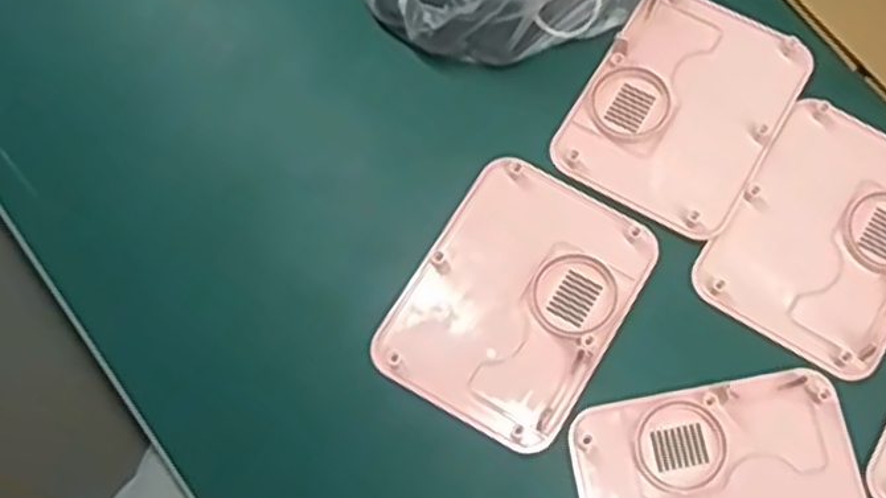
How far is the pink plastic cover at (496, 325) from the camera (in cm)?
43.6
